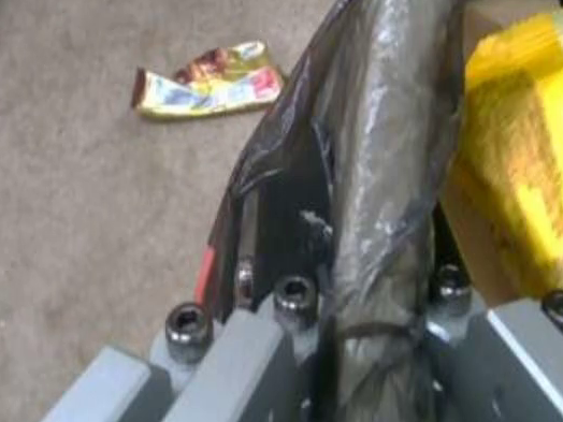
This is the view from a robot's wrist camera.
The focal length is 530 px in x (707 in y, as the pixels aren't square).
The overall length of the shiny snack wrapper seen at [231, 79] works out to 0.188 meters.
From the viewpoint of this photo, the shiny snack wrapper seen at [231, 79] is 0.679 meters away.
